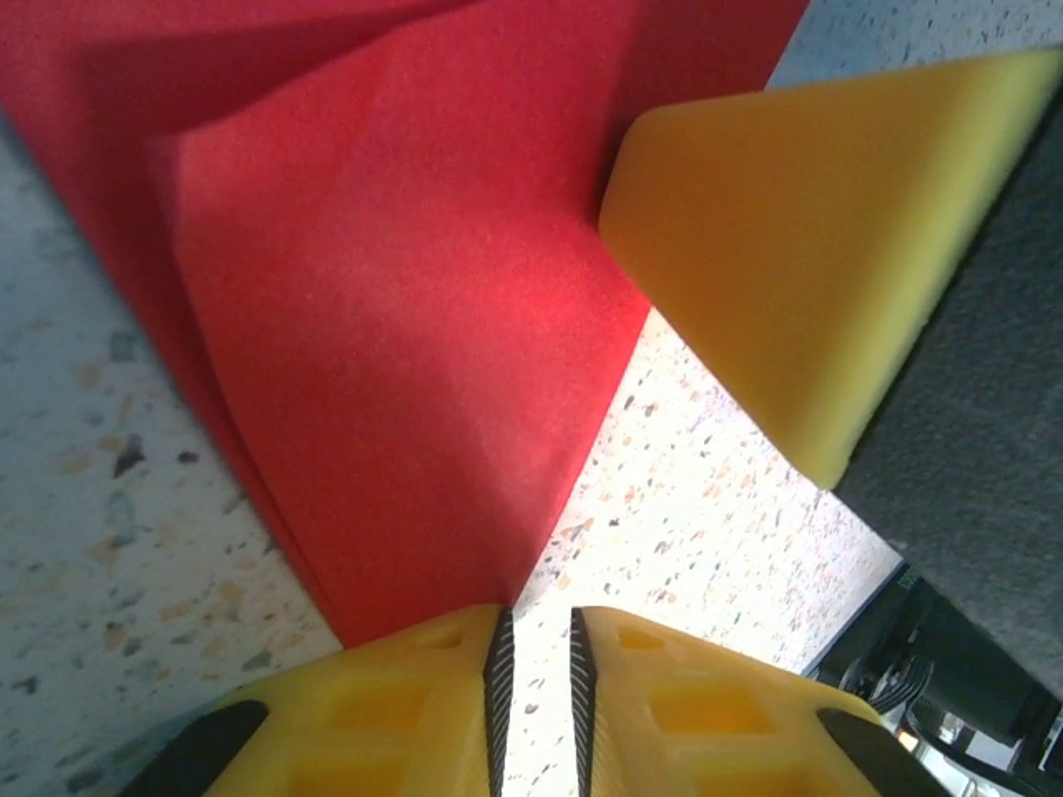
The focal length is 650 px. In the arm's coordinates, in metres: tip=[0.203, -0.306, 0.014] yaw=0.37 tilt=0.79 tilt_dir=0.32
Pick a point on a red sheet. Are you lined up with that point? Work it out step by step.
Red sheet: at (334, 198)
Spot straight below the gripper: (515, 614)
Offset right in the image: about -0.019 m
Offset up in the image: about 0.064 m
Image right, in the arm's axes = (cos(yaw), sin(yaw)) = (cos(0.37), sin(0.37)) = (0.932, 0.362)
Image up, in the arm's axes = (-sin(yaw), cos(yaw)) = (-0.362, 0.932)
Move = offset right * image right + offset up * image up = -0.019 * (0.932, 0.362) + 0.064 * (-0.362, 0.932) = (-0.041, 0.053) m
New position = tip + move = (0.203, -0.306) + (-0.041, 0.053) = (0.162, -0.253) m
Distance to move = sqrt((-0.041)^2 + 0.053^2) = 0.067 m
Lined up (within 0.02 m)? 0.067 >= 0.02, so no
